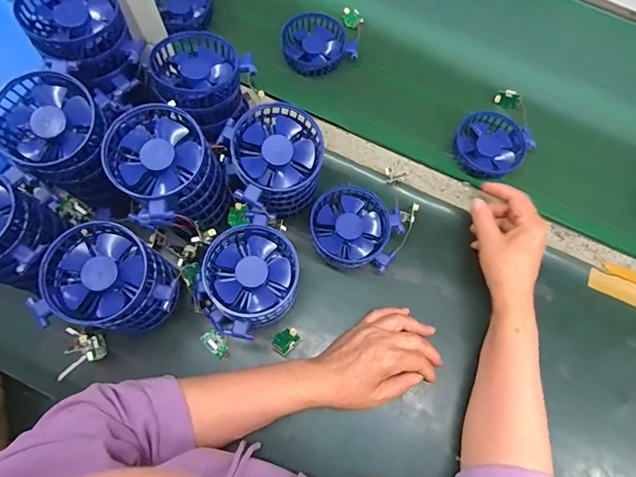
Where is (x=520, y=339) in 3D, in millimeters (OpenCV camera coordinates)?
(200, 100, 407)

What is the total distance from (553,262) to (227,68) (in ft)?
1.468

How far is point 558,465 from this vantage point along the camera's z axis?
1.459 feet

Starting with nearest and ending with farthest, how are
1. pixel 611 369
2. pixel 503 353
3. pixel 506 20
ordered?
1. pixel 503 353
2. pixel 611 369
3. pixel 506 20

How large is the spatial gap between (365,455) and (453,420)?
104 millimetres

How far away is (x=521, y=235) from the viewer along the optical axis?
0.430 meters

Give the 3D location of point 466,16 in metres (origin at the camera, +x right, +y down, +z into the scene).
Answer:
(0.257, -0.383, 0.712)

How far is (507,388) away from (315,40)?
50.1 centimetres

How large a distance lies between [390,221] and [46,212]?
1.186 ft

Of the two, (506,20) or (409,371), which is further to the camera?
(506,20)

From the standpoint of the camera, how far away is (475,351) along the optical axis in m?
0.465

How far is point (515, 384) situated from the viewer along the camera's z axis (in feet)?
1.328

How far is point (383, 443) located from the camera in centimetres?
44.1

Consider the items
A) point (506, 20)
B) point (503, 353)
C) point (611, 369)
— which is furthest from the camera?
point (506, 20)

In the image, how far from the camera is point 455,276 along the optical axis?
19.58 inches

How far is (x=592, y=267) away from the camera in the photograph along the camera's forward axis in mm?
501

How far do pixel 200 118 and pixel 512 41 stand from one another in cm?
59.8

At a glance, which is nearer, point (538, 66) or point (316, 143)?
point (316, 143)

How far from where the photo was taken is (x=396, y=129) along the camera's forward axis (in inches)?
31.64

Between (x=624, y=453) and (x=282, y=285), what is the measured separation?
41.0cm

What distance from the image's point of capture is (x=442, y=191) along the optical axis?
527 mm

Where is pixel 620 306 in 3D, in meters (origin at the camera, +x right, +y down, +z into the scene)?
(0.358, 0.080, 0.486)

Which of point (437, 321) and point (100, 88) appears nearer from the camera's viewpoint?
point (100, 88)
